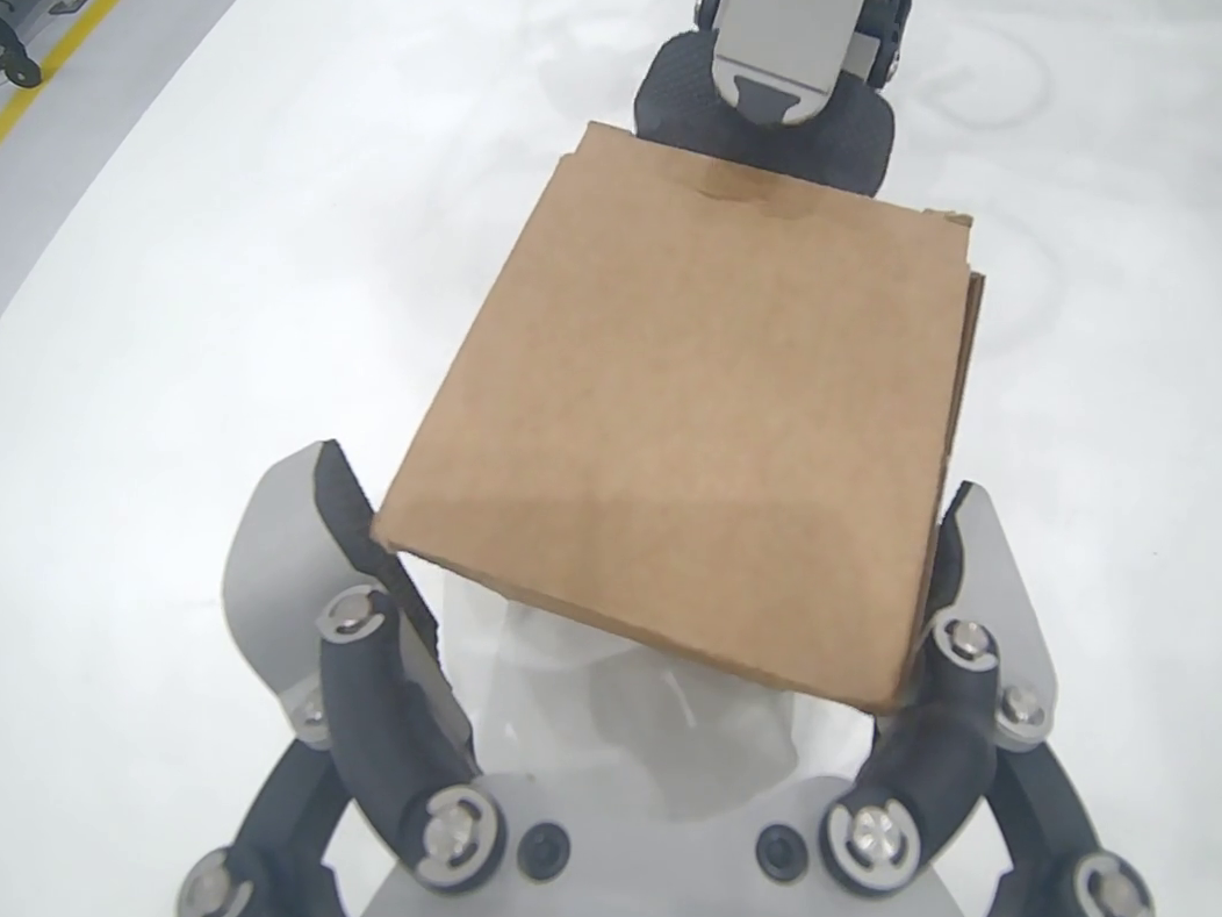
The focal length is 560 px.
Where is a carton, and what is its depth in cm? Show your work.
Location: (705, 398)
Edges: (463, 342), (945, 472)
Size in pixels = √((945 − 463)² + (472 − 342)²) = 499 px
Physical size ≈ 9.1 cm
Distance from the camera = focal length × physical size ÷ size in pixels = 560 × 9.1 ÷ 499 = 10.2 cm
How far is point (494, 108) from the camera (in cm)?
22.0
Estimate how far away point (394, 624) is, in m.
0.076
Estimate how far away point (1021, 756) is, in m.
0.077
